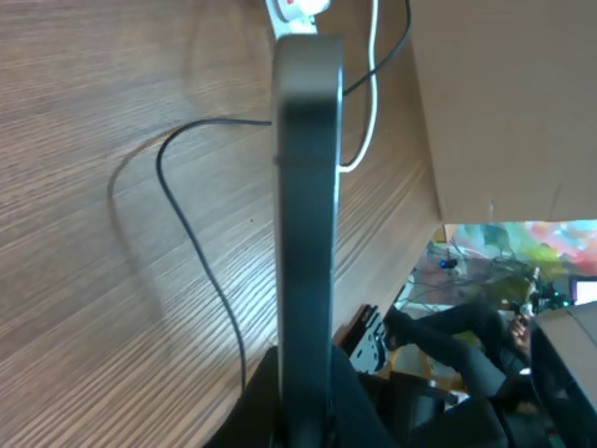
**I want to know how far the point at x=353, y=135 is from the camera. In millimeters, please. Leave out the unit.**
603

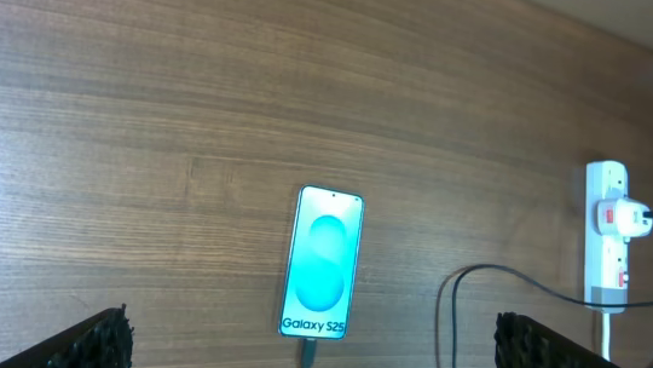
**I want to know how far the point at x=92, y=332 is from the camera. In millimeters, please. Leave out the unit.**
79

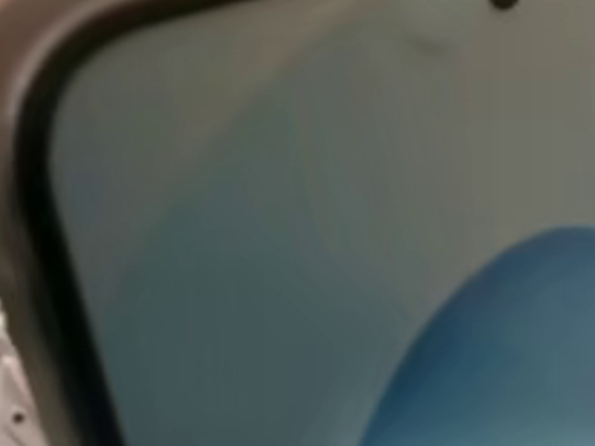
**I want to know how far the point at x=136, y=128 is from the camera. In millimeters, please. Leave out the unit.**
65

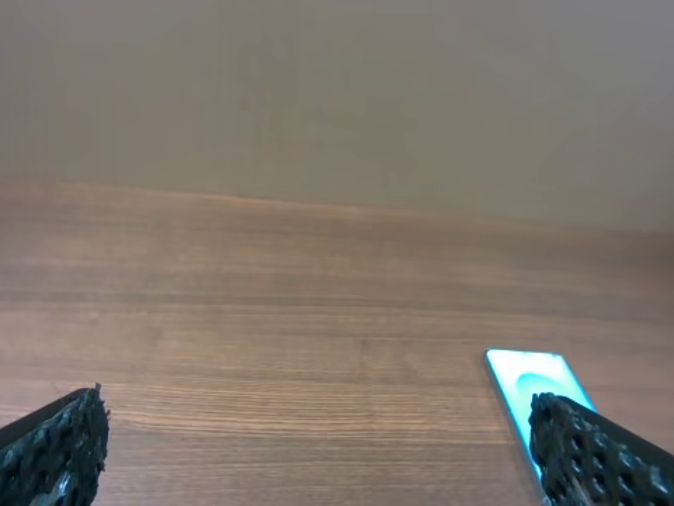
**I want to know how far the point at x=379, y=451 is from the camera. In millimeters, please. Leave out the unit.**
298

